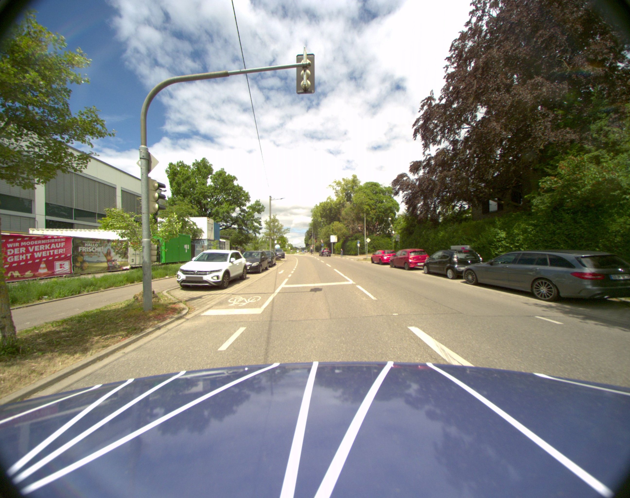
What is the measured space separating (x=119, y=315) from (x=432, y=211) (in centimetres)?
1995

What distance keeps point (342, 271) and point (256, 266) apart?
5.58 metres

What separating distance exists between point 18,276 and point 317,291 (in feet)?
41.8

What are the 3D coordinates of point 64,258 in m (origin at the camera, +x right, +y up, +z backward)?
(-12.74, -0.34, -11.20)

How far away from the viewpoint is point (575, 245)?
9133mm

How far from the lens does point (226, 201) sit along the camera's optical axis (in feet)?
134

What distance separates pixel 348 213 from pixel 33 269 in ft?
152

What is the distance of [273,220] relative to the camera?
89.9ft

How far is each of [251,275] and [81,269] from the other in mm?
8810

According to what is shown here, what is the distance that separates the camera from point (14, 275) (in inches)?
365

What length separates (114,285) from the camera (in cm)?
849

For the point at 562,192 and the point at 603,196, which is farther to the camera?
the point at 562,192

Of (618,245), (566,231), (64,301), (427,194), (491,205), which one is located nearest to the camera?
(64,301)

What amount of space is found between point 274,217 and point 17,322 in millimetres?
24041

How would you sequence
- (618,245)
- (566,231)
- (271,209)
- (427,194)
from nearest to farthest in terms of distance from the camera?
(618,245)
(566,231)
(427,194)
(271,209)

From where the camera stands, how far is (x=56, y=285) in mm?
7297

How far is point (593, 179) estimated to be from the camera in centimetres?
768

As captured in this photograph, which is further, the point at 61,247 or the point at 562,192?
the point at 61,247

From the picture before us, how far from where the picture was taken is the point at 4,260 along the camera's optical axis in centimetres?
898

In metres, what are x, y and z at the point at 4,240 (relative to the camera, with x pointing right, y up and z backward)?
(-12.70, 0.46, -9.00)

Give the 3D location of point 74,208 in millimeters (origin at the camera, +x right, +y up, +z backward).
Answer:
(-22693, 4010, -20719)

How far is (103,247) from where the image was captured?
43.6 ft

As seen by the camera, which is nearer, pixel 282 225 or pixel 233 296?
pixel 233 296
